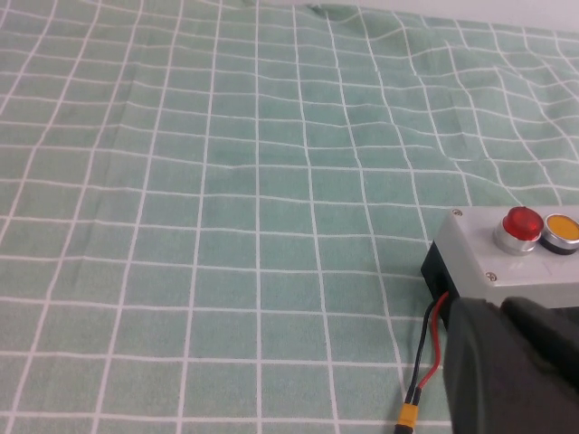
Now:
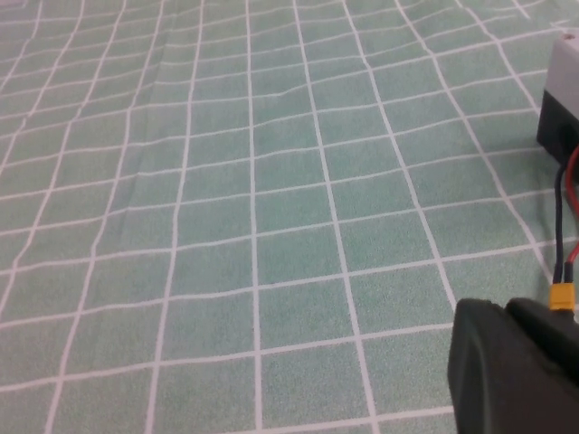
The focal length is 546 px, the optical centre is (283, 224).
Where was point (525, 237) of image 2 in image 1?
[394, 356]
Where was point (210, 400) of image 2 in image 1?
out of view
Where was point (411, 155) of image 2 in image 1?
[327, 260]
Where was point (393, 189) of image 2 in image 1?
[308, 289]
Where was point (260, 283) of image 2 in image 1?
[190, 355]
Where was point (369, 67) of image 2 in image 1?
[309, 164]
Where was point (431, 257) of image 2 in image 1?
[325, 359]
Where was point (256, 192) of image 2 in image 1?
[198, 265]
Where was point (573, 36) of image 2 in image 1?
[461, 213]
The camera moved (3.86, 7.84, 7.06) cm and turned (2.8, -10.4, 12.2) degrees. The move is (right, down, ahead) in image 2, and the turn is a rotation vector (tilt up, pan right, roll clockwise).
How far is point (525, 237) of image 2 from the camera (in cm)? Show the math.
In image 1: (394, 356)
Lens distortion: small
Without the rotation = (394, 356) rotated by (-2.8, 10.4, -12.2) degrees = (535, 354)
Disparity in y = 354 - 237 = 117 px
Pixels from centre = 354 - 224 = 130 px
Depth = (focal length * move down - pixels from centre * move ahead) / disparity = (546 * 7.84 - 130 * 7.06) / 117 = (4280.64 - 917.8) / 117 = 3362.84 / 117 = 28.7 cm
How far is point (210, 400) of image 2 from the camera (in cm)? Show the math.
In image 1: out of view, so can't triangulate
Depth ~ 25.0 cm
